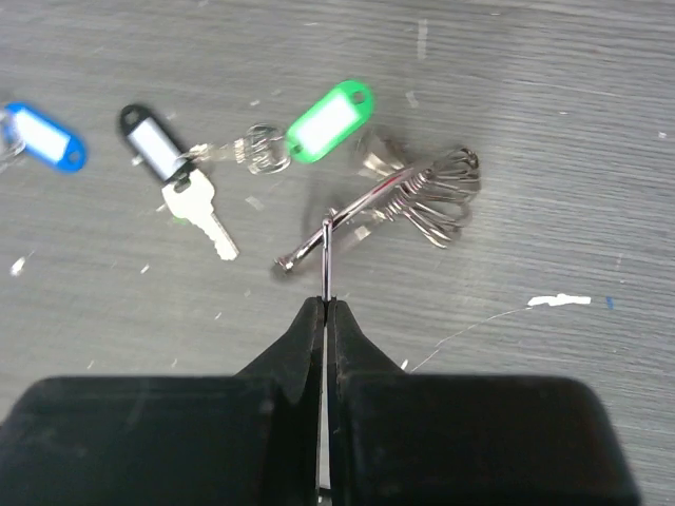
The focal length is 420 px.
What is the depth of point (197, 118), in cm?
21.1
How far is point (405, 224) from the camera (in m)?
0.217
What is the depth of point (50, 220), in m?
0.233
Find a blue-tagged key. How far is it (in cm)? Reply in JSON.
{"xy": [47, 139], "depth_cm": 21.8}
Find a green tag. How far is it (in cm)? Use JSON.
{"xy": [333, 118], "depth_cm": 20.3}
